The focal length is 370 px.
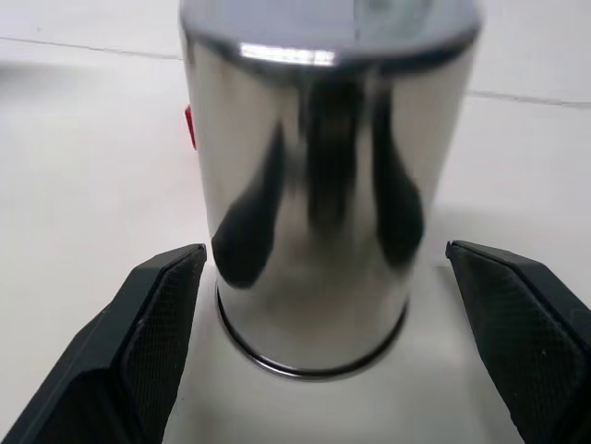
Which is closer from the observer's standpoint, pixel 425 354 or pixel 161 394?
pixel 161 394

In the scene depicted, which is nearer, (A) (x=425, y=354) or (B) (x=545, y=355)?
(B) (x=545, y=355)

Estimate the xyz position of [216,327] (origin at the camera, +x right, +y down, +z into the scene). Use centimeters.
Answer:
(-2.1, 3.0, 10.4)

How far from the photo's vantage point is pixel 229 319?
102 millimetres

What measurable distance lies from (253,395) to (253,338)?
1.4cm

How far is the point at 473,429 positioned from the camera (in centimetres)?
8.8

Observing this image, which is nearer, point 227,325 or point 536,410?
point 536,410

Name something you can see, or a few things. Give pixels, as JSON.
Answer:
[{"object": "cup", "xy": [328, 185]}]

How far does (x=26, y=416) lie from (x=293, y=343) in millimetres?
56

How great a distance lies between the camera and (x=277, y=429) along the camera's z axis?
0.088 m

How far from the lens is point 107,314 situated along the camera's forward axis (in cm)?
6.4

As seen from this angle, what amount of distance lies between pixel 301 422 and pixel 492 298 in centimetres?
5.4

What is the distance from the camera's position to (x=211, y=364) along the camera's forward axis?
3.81 inches

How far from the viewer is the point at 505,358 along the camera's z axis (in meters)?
0.074

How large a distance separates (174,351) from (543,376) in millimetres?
69

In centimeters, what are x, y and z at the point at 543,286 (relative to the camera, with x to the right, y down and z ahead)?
(4.8, 1.2, 6.9)

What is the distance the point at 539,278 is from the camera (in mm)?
71

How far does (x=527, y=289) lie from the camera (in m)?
0.069
